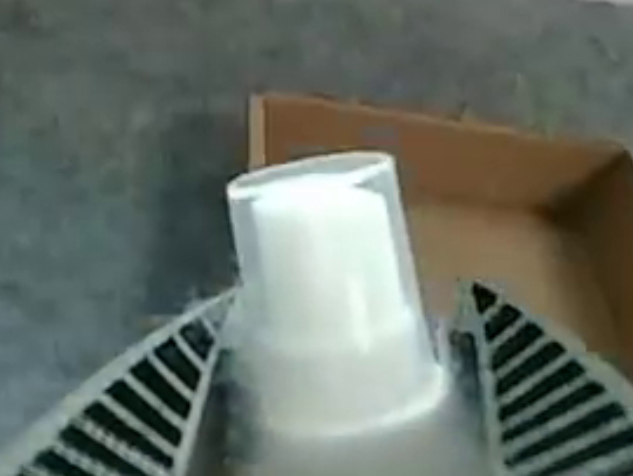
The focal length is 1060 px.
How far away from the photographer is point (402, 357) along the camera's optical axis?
0.12 m

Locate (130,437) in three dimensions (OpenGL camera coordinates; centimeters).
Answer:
(-1.9, -2.0, -10.9)

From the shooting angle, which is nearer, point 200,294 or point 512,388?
point 512,388

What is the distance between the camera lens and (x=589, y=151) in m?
0.40

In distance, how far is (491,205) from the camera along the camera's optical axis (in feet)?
1.38

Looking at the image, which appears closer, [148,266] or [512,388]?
[512,388]

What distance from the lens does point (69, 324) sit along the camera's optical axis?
34.1 centimetres

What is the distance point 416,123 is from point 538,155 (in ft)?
0.17

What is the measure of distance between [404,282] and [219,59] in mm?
334

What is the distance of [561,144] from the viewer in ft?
1.31

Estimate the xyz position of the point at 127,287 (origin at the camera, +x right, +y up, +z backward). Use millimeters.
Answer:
(-63, -16, -356)

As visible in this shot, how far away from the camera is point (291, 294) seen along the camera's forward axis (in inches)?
4.66

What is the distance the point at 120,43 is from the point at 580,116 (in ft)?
0.68

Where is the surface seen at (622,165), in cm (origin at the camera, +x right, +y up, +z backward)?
(11.6, 2.8, -40.1)

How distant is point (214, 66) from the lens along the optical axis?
43.9 centimetres

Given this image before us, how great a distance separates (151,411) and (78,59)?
0.33m

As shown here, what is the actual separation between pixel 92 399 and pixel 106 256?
255 millimetres

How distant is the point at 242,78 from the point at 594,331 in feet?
0.57

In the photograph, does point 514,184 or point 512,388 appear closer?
point 512,388

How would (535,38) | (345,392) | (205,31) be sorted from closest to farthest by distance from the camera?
1. (345,392)
2. (205,31)
3. (535,38)

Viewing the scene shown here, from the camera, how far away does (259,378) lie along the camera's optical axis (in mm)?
121

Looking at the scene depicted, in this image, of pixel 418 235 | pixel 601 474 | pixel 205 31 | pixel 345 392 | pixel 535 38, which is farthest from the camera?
pixel 535 38

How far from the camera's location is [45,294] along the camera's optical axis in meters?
0.35
